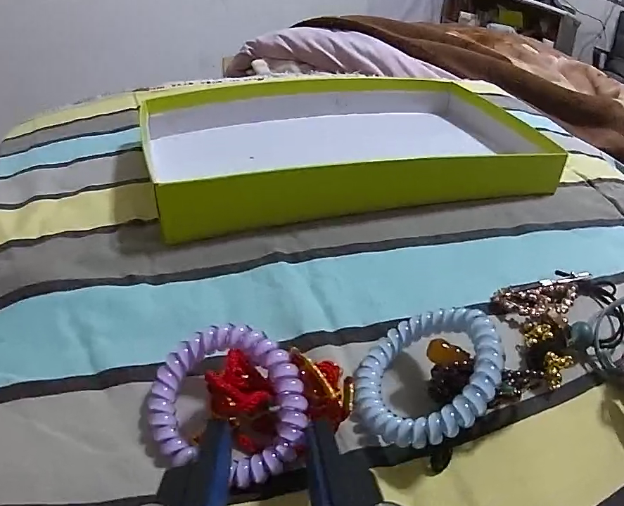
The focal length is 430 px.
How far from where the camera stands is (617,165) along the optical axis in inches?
19.01

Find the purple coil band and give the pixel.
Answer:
(174, 433)

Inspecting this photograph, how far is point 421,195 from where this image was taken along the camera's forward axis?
24.3 centimetres

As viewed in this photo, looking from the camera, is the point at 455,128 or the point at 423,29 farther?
the point at 423,29

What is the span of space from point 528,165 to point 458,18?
2.446m

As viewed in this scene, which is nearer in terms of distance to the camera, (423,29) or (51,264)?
(51,264)

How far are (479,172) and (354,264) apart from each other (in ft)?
0.360

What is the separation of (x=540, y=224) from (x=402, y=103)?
0.179 metres

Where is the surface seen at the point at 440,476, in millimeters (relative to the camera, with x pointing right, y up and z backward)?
(44, -71, -123)

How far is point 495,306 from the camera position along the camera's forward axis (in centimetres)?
19.0

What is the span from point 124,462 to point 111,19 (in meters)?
1.304

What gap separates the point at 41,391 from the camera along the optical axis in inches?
5.24

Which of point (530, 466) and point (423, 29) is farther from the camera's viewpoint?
point (423, 29)

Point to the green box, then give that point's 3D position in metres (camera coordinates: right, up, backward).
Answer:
(343, 187), at (0.016, 0.034, -0.221)

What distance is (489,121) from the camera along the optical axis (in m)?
0.348

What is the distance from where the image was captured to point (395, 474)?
123 mm

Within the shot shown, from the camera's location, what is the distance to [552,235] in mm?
246

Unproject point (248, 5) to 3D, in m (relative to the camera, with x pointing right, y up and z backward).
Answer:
(-0.196, 0.891, -1.352)

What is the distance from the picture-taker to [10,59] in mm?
873

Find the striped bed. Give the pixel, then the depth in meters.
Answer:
(62, 321), 0.161 meters
